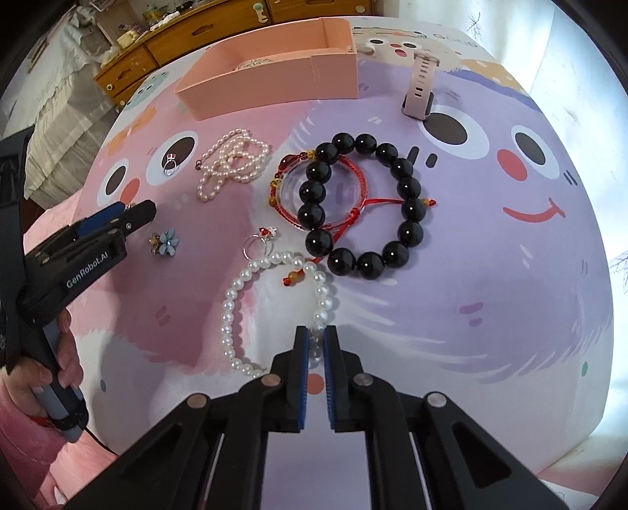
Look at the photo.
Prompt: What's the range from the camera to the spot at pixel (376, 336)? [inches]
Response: 5.0 in, roughly.

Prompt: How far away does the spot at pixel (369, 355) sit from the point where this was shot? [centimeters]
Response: Looks like 12.4 cm.

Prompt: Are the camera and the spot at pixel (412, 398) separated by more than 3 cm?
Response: Yes.

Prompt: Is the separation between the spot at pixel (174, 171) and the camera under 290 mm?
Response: Yes.

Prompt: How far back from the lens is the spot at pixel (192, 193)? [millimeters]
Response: Roughly 169 mm from the viewpoint.

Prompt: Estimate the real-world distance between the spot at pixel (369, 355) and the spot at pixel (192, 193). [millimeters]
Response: Around 176 mm, point to point.

